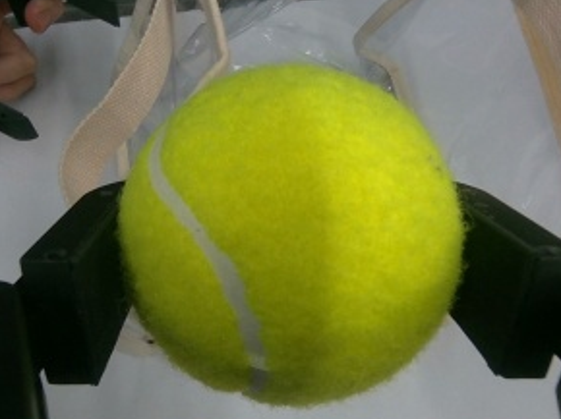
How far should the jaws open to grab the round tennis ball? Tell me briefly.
Looks like 6.4cm.
